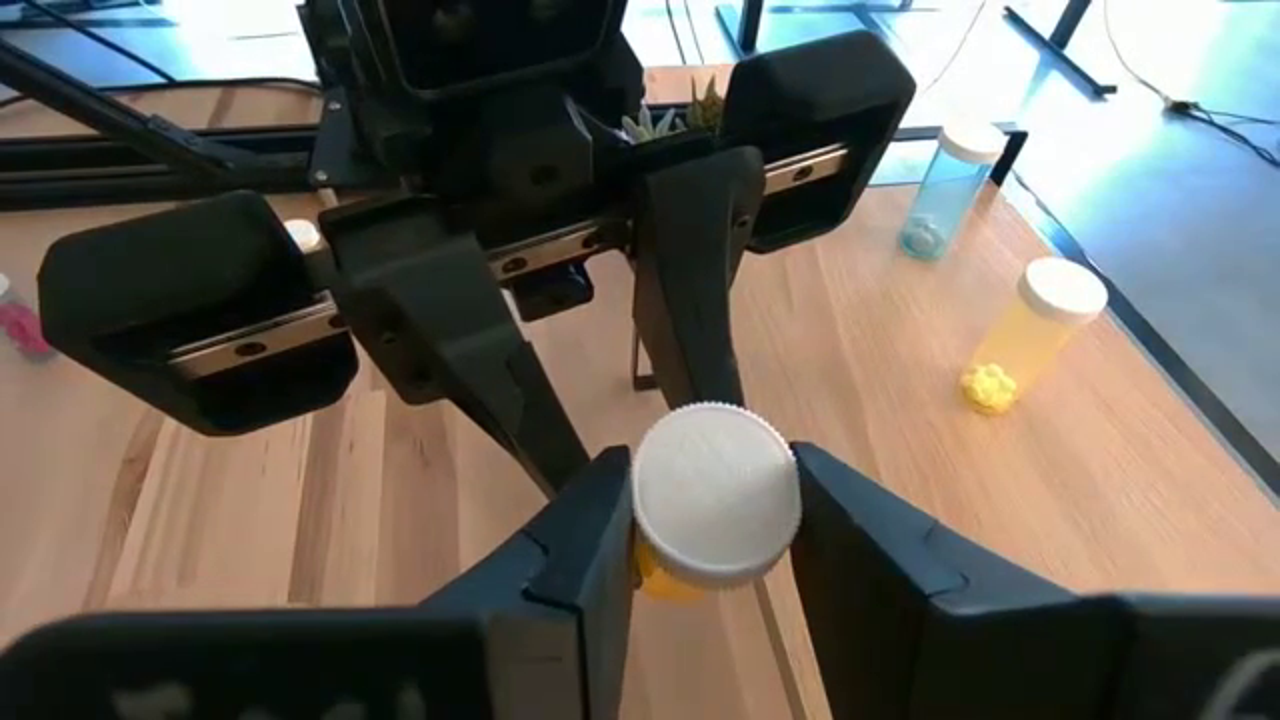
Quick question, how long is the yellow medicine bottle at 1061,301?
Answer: 6 cm.
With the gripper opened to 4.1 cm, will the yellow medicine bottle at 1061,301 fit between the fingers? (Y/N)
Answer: Y.
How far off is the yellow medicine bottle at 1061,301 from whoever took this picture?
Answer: 21 cm.
